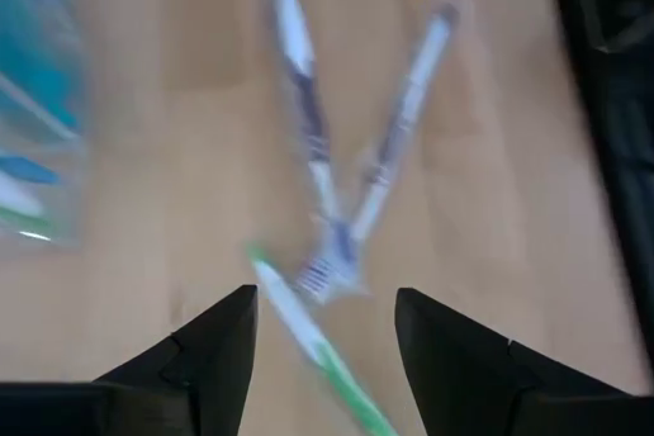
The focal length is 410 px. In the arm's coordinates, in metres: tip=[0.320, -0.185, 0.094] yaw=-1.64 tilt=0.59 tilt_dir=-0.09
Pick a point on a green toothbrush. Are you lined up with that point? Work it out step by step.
Green toothbrush: pixel (314, 345)
Spot straight below the gripper: (305, 317)
Offset right in the image ≈ 0.005 m
Offset up in the image ≈ -0.014 m
Image right, in the arm's axes = (cos(yaw), sin(yaw)) = (cos(-1.64), sin(-1.64)) = (-0.069, -0.998)
Image up, in the arm's axes = (-sin(yaw), cos(yaw)) = (0.998, -0.069)
Move = offset right × image right + offset up × image up = 0.005 × (-0.069, -0.998) + (-0.014) × (0.998, -0.069) = (-0.014, -0.004) m
New position = tip + move = (0.320, -0.185) + (-0.014, -0.004) = (0.306, -0.189) m
Distance to move = √((-0.014)² + (-0.004)²) = 0.015 m
Lined up (within 0.02 m)? 0.015 < 0.02, so yes
